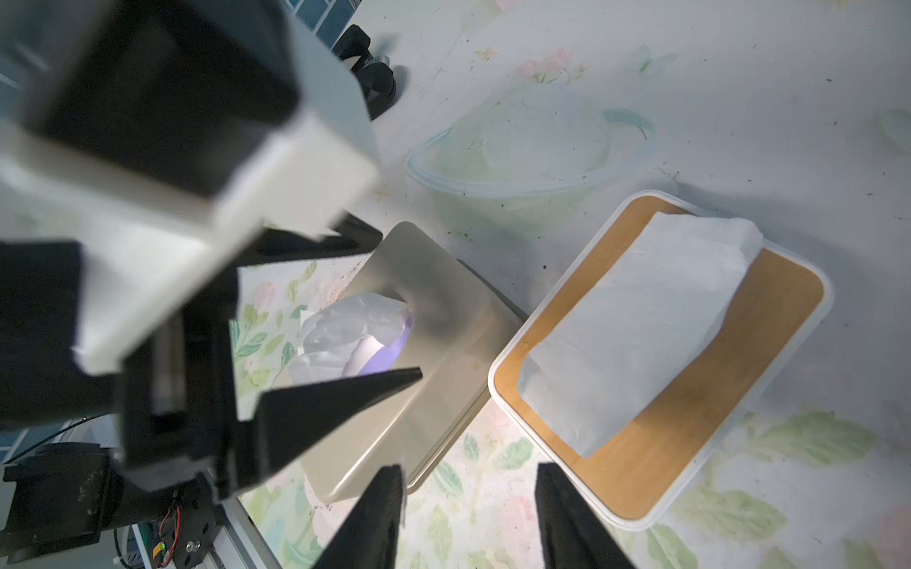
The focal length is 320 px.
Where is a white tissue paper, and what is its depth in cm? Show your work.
Location: (646, 321)
Endpoints: (548, 426), (736, 218)
Size in pixels = √((736 - 548)² + (426 - 218)²) = 280 px
Physical size ≈ 13.3 cm
Depth = focal length × physical size / size in pixels = 320 × 13.3 / 280 = 15.2 cm
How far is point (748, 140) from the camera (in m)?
0.271
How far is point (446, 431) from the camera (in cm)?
26.8
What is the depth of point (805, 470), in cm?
19.9
